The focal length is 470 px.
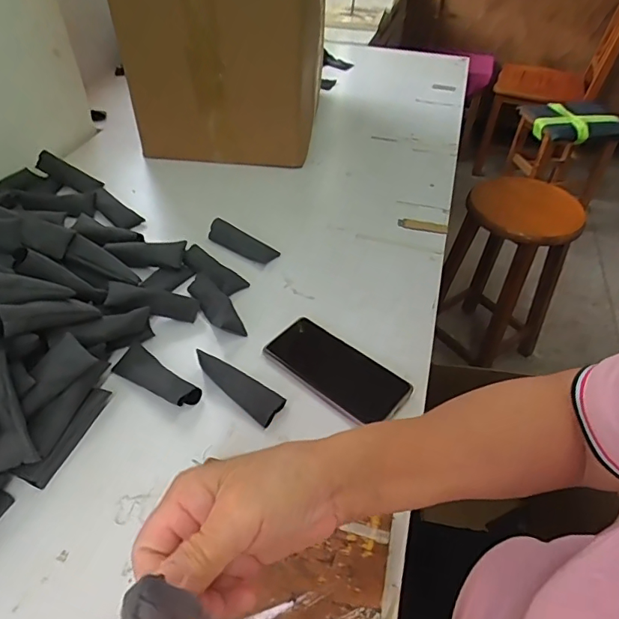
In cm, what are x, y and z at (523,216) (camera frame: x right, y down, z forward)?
(55.2, -23.9, 122.6)

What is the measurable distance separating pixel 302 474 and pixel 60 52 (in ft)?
2.962

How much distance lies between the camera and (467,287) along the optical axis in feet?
5.045

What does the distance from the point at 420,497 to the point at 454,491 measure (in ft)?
0.094

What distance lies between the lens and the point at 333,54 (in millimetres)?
1288

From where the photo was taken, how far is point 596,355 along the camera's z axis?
1.634 meters

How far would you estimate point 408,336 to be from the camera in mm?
578

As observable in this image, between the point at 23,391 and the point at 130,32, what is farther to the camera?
the point at 130,32

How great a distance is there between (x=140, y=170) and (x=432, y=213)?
519mm

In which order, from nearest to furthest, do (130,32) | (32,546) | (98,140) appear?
(32,546) → (130,32) → (98,140)

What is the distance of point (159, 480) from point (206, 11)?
0.653 metres

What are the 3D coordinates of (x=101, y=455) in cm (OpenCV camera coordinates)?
(-20.1, 14.1, 45.9)

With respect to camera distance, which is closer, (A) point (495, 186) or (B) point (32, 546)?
(B) point (32, 546)

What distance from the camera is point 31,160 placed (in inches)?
31.58

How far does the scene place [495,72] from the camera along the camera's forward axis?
6.966 feet

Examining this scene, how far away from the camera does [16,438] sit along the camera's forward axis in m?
0.422

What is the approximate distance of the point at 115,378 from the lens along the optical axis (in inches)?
20.54

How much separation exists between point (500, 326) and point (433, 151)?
75.7 centimetres

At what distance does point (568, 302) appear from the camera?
1791 millimetres

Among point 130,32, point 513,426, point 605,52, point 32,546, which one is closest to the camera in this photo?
point 513,426

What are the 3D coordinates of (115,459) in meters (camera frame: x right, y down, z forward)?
(-0.187, 0.144, 0.456)

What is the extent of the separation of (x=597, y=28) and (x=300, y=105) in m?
2.186
